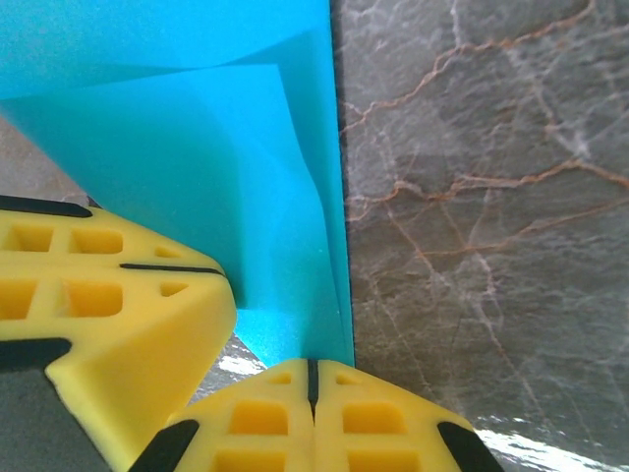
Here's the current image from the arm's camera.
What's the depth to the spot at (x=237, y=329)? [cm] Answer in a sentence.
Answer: From the viewpoint of this photo, the spot at (x=237, y=329) is 9.7 cm away.
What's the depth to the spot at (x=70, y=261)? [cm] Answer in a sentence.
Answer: From the viewpoint of this photo, the spot at (x=70, y=261) is 7.4 cm away.
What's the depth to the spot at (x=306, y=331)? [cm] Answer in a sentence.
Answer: From the viewpoint of this photo, the spot at (x=306, y=331) is 8.7 cm away.
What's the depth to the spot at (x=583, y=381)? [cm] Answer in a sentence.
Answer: From the viewpoint of this photo, the spot at (x=583, y=381) is 6.6 cm away.
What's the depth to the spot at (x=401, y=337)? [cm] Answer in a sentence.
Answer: From the viewpoint of this photo, the spot at (x=401, y=337) is 7.8 cm away.
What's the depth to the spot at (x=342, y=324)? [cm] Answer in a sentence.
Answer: From the viewpoint of this photo, the spot at (x=342, y=324) is 8.3 cm away.
